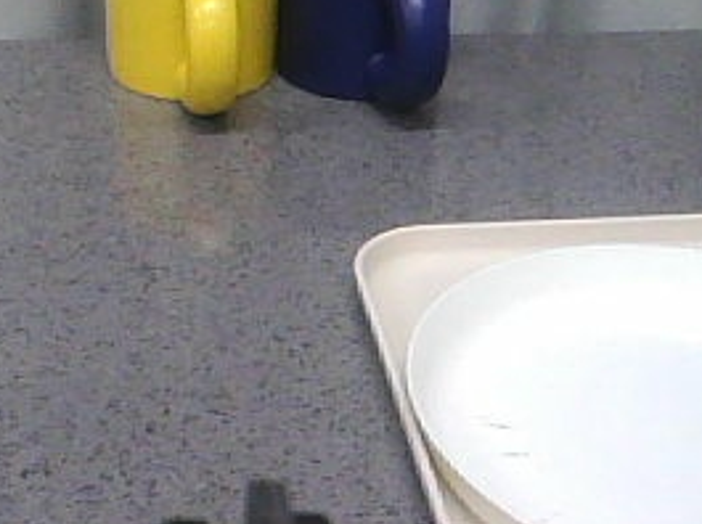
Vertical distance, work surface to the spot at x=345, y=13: 4.5 centimeters
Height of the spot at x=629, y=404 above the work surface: 0.0 centimeters
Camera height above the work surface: 26.4 centimeters
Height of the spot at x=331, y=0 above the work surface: 5.0 centimeters
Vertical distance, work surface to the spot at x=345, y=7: 4.8 centimeters
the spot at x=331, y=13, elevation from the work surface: 4.4 centimeters
